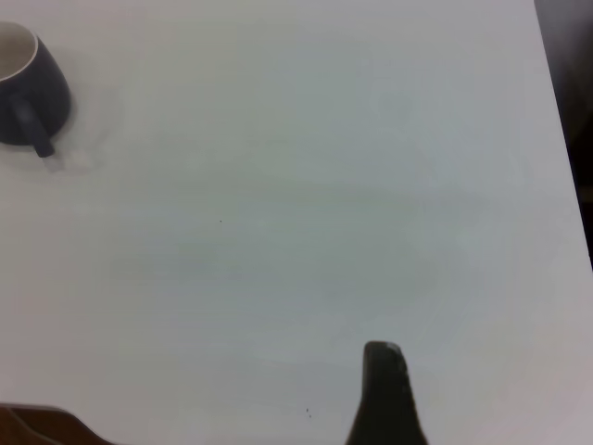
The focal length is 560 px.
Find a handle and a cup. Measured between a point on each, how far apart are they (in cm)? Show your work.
Handle: pixel (30, 122), depth: about 51.1 cm
Cup: pixel (33, 87), depth: about 51.7 cm
Gap across the image: about 3.3 cm
Depth gap = 51.7 - 51.1 = 0.6 cm
Total distance = sqrt(gap across the image^2 + depth gap^2) = sqrt(3.3^2 + 0.6^2) = 3.4 cm
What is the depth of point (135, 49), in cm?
63.7
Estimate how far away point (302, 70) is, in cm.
62.7
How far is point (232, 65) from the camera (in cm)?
62.9
